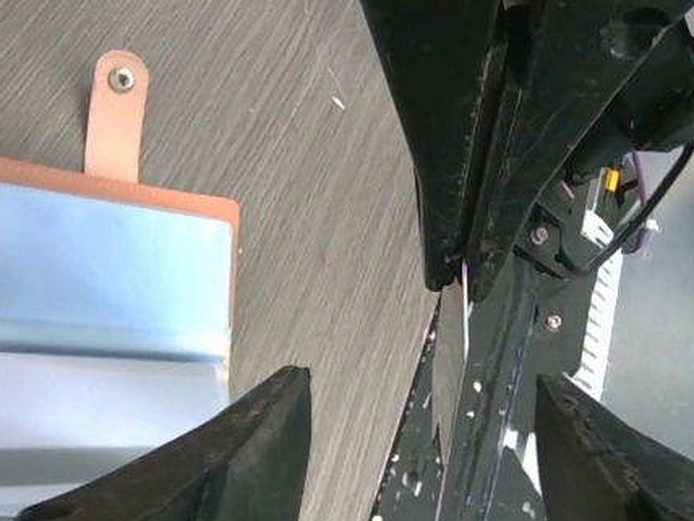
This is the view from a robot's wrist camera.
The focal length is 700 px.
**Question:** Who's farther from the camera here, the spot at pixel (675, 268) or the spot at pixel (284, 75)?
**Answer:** the spot at pixel (675, 268)

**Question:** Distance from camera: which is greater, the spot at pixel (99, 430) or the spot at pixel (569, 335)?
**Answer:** the spot at pixel (569, 335)

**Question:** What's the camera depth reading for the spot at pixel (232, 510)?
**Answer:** 8.6 centimeters

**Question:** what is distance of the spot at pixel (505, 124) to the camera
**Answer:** 10.6 centimeters

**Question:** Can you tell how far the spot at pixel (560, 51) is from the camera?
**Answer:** 9.1 centimeters

